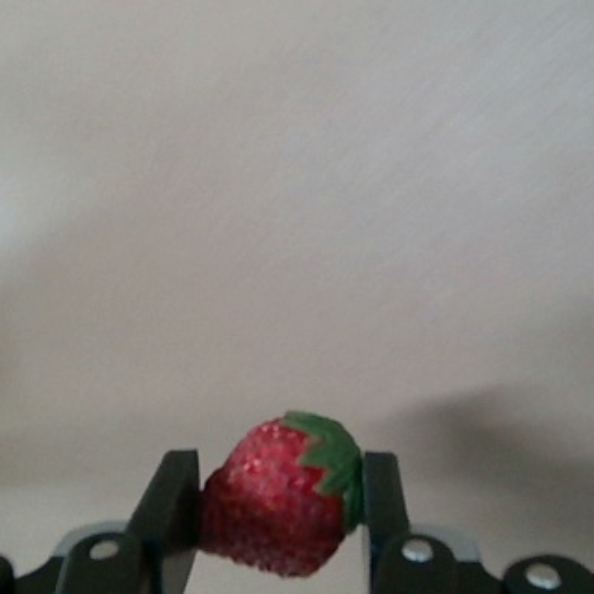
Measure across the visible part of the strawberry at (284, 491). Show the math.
Physical size: about 3.2 cm
Opposite edges: (261, 569), (308, 415)
Size in pixels = sqrt((308 - 261)^2 + (569 - 415)^2) = 161 px
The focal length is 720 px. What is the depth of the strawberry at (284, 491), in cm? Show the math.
Depth = focal length * physical size / size in pixels = 720 * 3.2 / 161 = 14.3 cm
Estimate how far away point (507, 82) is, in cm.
20.4
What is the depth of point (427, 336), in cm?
21.9
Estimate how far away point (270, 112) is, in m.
0.240
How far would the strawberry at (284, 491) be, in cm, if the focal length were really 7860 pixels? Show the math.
Depth = focal length * physical size / size in pixels = 7860 * 3.2 / 161 = 156.2 cm
